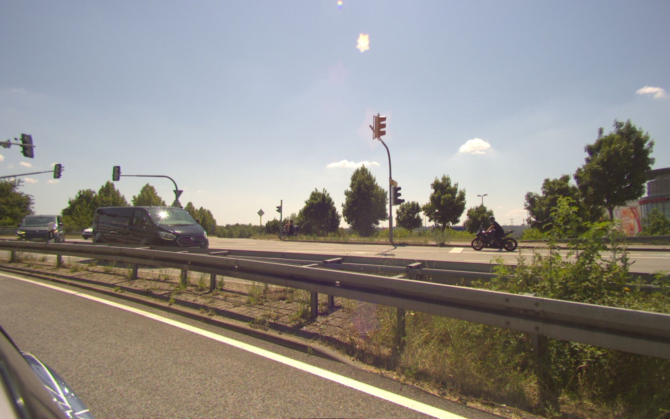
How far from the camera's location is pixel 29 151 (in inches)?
813

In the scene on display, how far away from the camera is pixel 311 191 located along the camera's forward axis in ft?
193

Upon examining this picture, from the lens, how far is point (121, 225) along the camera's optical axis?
12240mm

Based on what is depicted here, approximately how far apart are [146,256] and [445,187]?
3664 cm

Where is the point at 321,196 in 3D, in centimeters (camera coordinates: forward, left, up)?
(5732, 135, 194)

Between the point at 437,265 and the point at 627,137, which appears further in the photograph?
the point at 627,137

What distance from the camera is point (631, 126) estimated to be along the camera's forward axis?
2236 centimetres

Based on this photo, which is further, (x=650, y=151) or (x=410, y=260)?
(x=650, y=151)

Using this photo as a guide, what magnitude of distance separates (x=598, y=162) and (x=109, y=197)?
6015cm

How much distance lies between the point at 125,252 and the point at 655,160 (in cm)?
2891

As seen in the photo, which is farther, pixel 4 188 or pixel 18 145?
pixel 4 188

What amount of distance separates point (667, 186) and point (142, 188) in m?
94.2

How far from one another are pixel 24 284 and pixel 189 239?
4923mm

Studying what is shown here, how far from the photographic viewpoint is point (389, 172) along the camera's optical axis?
22.2m

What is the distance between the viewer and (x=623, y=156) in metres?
21.6

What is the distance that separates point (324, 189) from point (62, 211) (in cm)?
3757

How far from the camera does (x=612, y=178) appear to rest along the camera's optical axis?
2250 centimetres

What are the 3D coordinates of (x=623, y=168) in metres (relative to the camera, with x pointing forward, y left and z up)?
(21.54, -18.16, 2.43)

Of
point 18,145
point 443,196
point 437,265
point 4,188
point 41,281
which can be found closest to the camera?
point 41,281

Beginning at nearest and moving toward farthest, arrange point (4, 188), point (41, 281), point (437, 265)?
1. point (41, 281)
2. point (437, 265)
3. point (4, 188)

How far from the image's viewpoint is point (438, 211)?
128ft

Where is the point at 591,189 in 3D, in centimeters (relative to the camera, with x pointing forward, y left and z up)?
(2269, -1704, 121)

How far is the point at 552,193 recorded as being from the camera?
30746mm
